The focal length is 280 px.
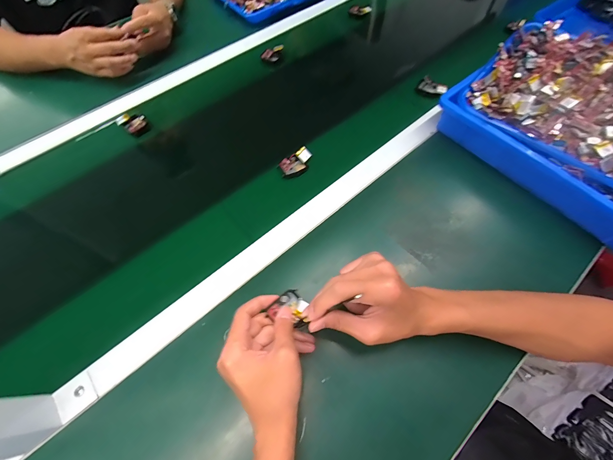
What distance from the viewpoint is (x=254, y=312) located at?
31.2 cm

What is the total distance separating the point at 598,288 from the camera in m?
1.038

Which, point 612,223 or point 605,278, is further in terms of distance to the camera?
point 605,278

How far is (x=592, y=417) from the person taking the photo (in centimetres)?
56.9

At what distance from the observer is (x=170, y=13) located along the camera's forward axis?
2.034 ft

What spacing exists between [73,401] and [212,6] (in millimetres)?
847

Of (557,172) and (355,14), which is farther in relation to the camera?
(355,14)

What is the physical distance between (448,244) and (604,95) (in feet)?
0.991

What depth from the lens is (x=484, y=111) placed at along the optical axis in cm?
42.0

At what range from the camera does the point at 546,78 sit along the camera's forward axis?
0.417 metres

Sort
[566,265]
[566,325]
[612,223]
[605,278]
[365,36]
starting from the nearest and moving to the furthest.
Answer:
[566,325], [612,223], [566,265], [605,278], [365,36]

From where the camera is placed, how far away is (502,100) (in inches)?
16.52

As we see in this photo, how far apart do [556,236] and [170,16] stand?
33.81 inches

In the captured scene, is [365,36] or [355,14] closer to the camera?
[355,14]

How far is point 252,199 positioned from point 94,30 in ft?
1.405

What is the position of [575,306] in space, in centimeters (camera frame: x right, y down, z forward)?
(29.7, 8.5, 30.4)

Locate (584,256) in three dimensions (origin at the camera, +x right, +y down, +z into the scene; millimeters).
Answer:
(404, 39, 401)

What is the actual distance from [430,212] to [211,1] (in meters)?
0.745

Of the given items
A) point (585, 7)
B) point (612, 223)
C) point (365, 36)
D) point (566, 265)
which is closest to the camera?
point (612, 223)

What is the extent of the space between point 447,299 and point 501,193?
25.8 cm

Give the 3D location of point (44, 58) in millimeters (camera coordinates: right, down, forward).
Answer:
(-527, -343, 554)

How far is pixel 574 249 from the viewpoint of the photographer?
40.8cm

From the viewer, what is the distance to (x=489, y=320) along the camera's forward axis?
11.82 inches
